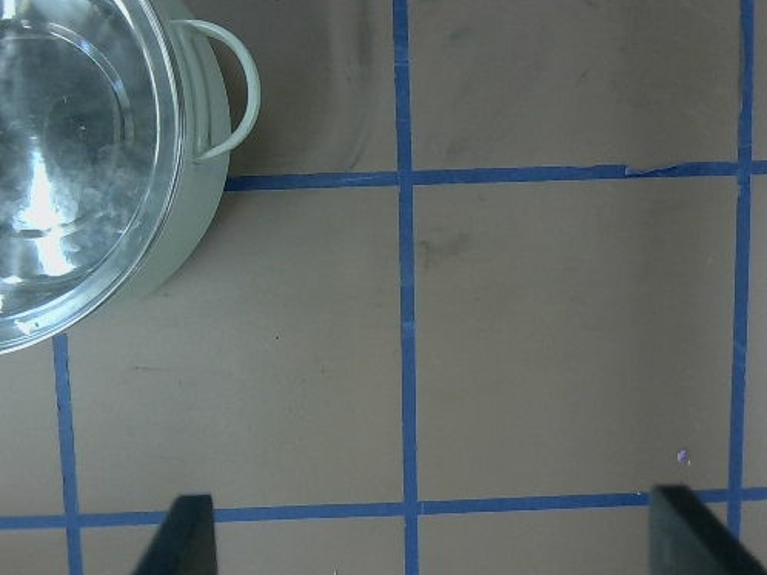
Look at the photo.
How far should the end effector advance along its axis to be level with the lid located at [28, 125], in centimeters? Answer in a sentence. The axial distance from the jaws to the lid located at [28, 125] is 20.7 centimeters.
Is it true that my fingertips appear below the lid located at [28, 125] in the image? Yes.
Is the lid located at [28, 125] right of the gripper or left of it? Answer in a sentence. To center on the lid located at [28, 125], the arm must translate left.
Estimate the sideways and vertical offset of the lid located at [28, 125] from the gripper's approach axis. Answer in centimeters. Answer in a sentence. In the gripper frame, pointing the fingers straight at the lid located at [28, 125] calls for a shift of 18.6 centimeters to the left and 9.7 centimeters up.
